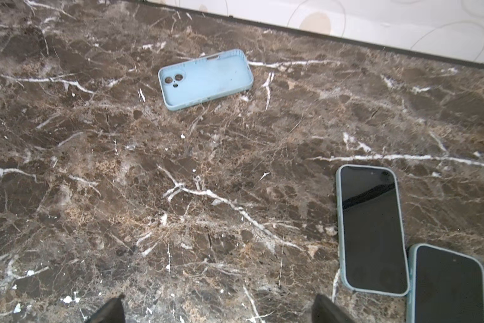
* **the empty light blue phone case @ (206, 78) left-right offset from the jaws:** 1.6cm left
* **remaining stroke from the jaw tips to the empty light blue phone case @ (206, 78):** 33.2cm
